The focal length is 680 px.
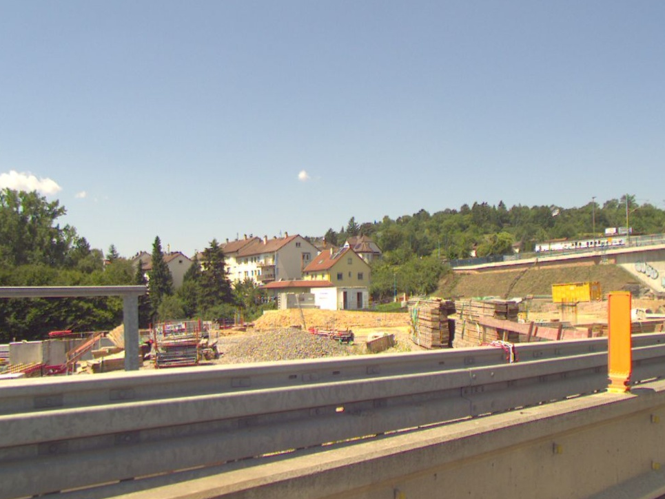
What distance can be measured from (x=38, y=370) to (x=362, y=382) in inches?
728

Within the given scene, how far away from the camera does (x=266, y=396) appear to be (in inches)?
944

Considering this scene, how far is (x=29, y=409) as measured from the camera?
21789mm

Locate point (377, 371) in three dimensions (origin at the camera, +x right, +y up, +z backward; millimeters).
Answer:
(1534, -4125, -24171)

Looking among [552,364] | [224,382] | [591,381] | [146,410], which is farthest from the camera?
[224,382]

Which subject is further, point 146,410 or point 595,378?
point 146,410

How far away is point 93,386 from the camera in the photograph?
23028mm

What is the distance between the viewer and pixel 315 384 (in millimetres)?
24642

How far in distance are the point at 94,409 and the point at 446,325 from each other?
1238cm

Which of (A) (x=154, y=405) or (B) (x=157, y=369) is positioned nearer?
(A) (x=154, y=405)

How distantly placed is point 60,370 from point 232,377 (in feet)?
46.0

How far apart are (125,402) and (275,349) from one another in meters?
6.86

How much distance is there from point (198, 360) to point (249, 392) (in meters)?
2.45

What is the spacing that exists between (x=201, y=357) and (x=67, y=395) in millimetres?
5913

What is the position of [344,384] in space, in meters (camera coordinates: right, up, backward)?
(0.37, -4.67, -24.36)

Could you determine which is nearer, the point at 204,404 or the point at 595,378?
the point at 595,378

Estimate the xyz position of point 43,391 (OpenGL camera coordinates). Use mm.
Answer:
(-11648, -5501, -26395)

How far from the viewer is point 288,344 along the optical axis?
90.0 ft

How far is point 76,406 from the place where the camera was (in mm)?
22017

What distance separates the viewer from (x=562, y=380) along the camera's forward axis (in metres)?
5.52

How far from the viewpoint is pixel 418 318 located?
2633 centimetres

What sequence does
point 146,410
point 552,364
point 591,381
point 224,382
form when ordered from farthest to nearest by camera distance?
1. point 224,382
2. point 146,410
3. point 591,381
4. point 552,364

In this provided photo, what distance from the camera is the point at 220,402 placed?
2354cm
